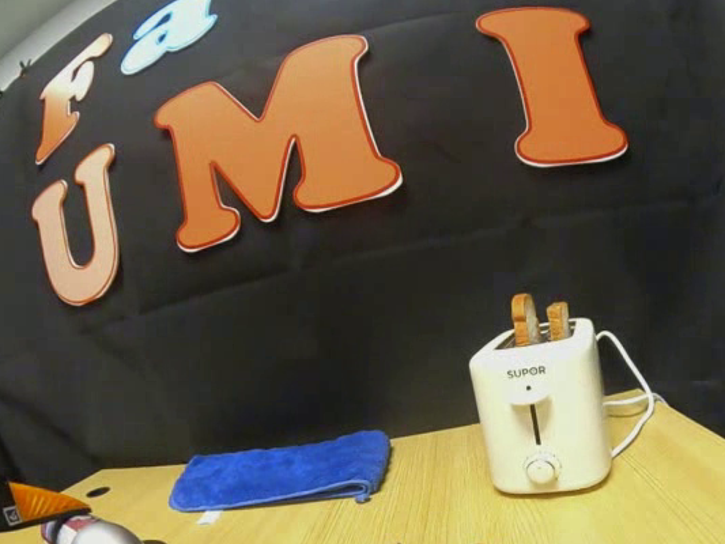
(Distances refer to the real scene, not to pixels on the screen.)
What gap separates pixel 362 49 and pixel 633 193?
1.519 ft

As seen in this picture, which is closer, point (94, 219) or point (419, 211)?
point (419, 211)

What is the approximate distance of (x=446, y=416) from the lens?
0.612 m

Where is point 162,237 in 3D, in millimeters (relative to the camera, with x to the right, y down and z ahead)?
(-350, -84, 707)

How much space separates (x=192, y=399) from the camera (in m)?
0.713

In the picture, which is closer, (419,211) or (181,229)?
(419,211)

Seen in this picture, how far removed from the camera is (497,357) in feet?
1.245

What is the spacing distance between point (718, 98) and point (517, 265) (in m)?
0.451

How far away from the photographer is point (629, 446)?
37.7 centimetres

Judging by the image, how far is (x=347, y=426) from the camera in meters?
0.651

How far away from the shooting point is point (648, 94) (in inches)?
18.77

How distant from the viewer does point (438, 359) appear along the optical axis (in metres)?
0.609

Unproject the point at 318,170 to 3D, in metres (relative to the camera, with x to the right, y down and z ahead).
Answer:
(-0.067, -0.171, 0.627)

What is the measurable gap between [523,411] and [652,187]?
407 millimetres

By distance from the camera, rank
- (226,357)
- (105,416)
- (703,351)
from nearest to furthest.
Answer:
(703,351), (226,357), (105,416)

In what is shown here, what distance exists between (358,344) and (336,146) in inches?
13.21

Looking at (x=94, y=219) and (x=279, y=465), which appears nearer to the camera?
(x=279, y=465)

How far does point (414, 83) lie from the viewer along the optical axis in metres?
0.582

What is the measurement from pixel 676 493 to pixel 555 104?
55.4cm

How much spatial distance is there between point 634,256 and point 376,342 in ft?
1.311

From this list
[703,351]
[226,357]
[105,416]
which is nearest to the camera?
[703,351]

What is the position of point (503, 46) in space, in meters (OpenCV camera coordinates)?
(0.183, -0.392, 0.540)

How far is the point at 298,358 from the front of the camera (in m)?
0.661
